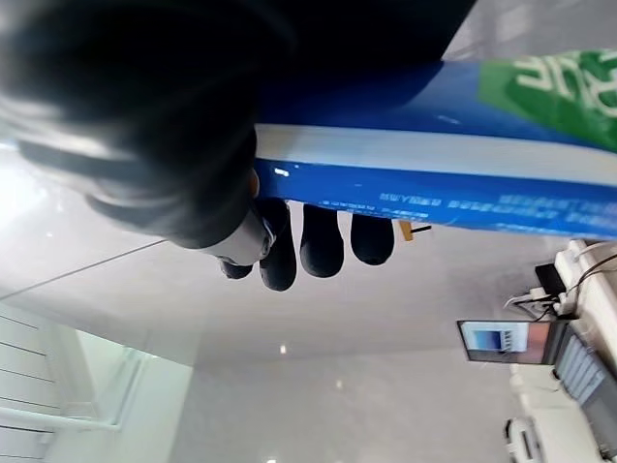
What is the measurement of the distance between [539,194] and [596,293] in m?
0.893

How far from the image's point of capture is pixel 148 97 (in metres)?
0.047

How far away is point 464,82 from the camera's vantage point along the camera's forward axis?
0.064 meters

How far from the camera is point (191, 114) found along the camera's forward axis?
5.4 cm

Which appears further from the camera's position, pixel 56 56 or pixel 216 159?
pixel 216 159

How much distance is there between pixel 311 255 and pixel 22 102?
0.110 metres

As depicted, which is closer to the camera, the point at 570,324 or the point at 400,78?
the point at 400,78

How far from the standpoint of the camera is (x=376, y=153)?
7.4cm

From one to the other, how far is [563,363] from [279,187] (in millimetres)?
1091

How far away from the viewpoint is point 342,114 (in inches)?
3.02

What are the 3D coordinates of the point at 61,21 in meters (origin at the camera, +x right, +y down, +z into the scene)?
(-0.031, -0.026, 0.038)

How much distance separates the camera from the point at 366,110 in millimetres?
75

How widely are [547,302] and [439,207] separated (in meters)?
1.030

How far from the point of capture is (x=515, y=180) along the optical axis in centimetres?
6.4

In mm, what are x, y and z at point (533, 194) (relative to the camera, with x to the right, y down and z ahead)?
(45, -7, 65)

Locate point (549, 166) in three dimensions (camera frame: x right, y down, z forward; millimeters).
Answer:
(44, -12, 59)

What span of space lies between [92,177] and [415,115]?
65 mm

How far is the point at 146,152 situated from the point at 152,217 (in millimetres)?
20

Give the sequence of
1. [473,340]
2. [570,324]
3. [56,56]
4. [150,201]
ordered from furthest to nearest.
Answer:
[473,340] > [570,324] > [150,201] > [56,56]

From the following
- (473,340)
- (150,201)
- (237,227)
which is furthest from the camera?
(473,340)

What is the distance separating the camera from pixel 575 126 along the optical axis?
5.4 cm

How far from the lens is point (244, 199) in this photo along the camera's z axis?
8.4 centimetres

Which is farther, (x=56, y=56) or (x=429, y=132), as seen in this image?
(x=429, y=132)
